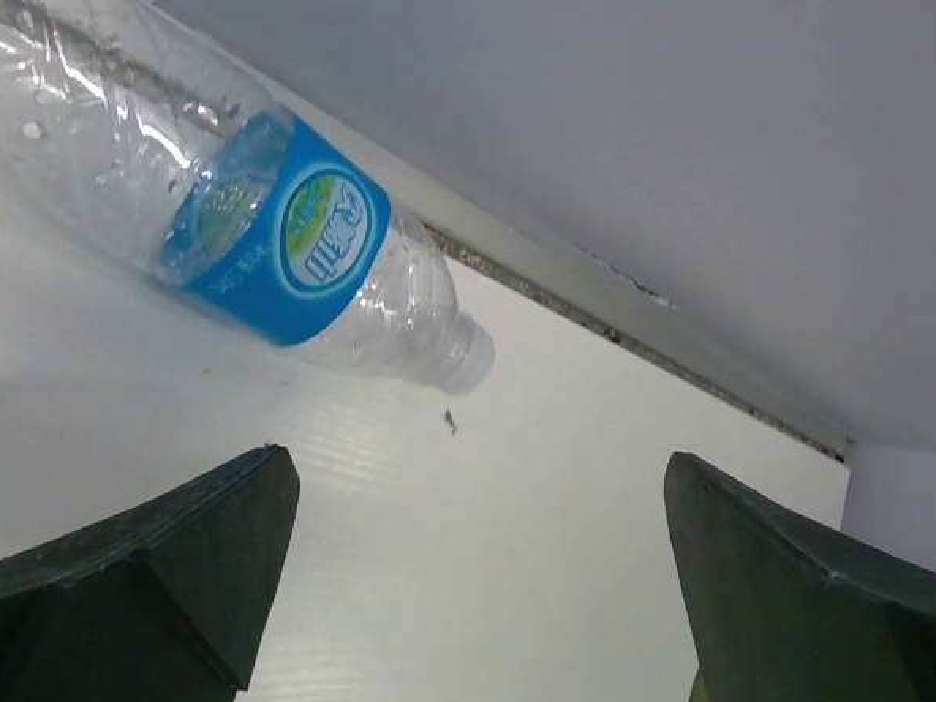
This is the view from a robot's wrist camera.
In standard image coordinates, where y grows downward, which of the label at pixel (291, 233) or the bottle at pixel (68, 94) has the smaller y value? the bottle
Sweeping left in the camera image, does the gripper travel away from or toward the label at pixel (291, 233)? toward
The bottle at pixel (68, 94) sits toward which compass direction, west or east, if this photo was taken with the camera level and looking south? east
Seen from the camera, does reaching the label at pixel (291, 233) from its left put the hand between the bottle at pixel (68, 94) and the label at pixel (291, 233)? yes
